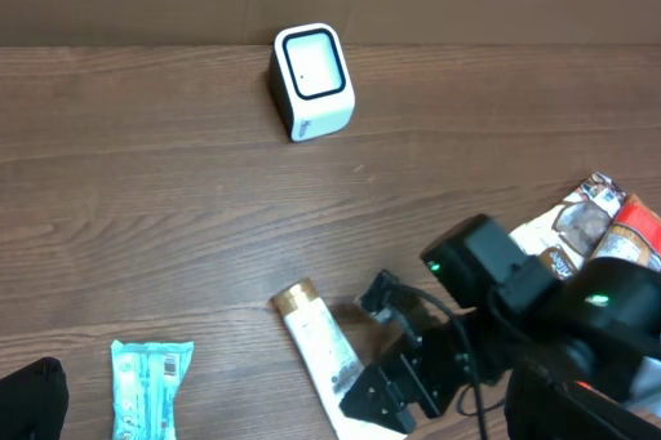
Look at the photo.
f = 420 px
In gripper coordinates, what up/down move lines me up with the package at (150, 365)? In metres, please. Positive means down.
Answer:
0.246
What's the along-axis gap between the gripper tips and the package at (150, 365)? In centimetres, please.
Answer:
26.2
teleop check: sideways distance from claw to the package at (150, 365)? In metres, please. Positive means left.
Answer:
0.136
